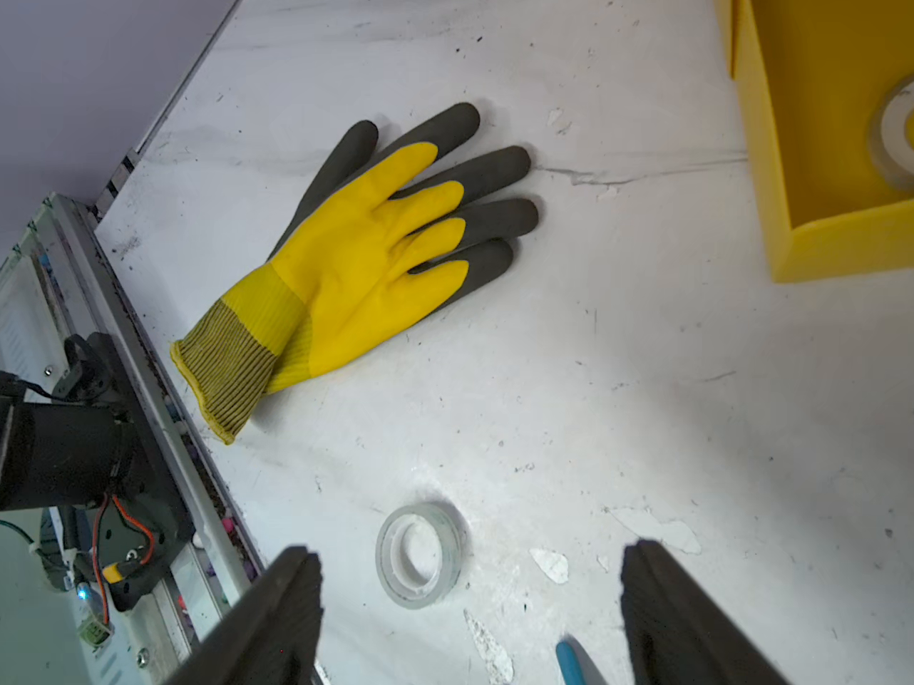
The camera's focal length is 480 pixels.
- What about the glove, within 3.3 inches of the jaw tips?
- nope
